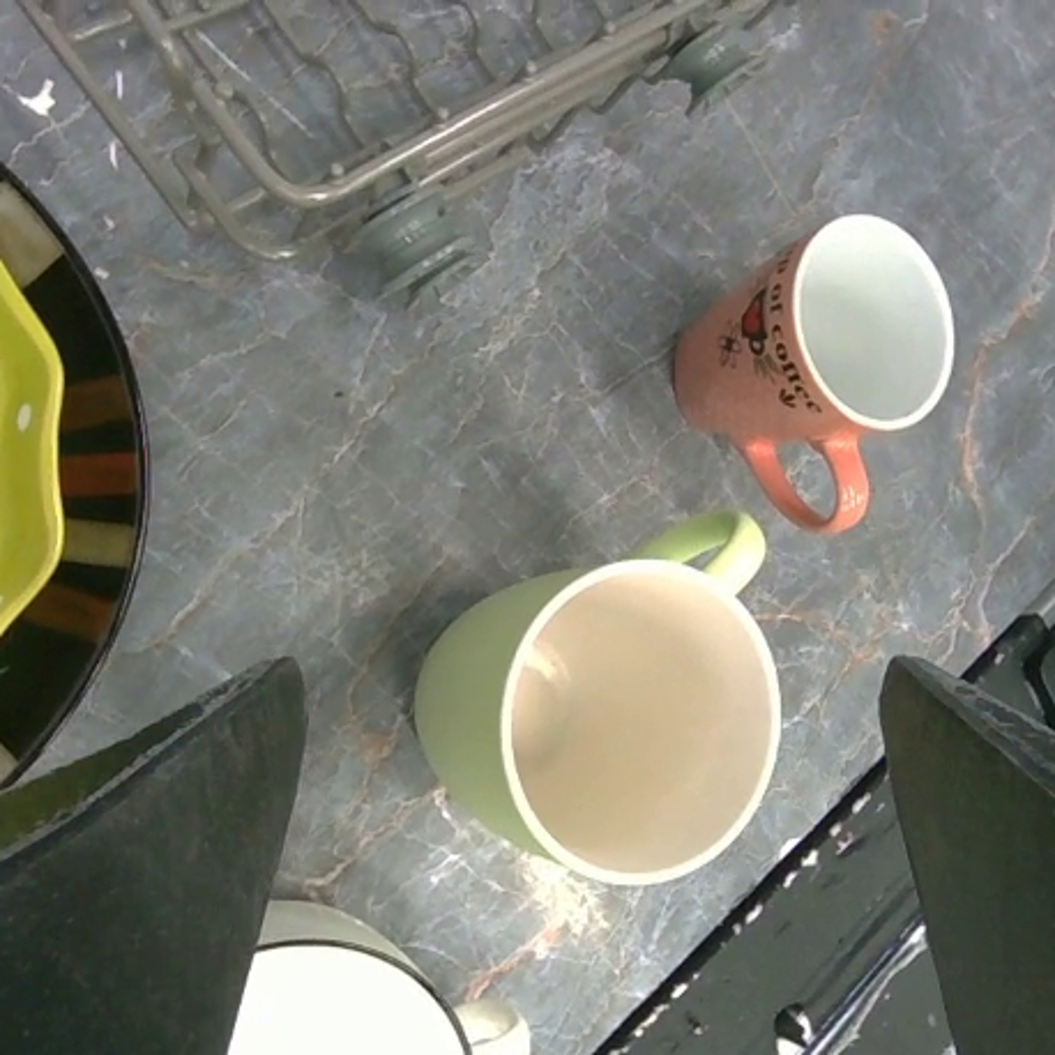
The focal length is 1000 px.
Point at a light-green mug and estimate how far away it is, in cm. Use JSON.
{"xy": [600, 680], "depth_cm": 32.8}
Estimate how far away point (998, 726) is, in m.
0.112
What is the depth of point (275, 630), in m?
0.306
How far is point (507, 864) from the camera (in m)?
0.336
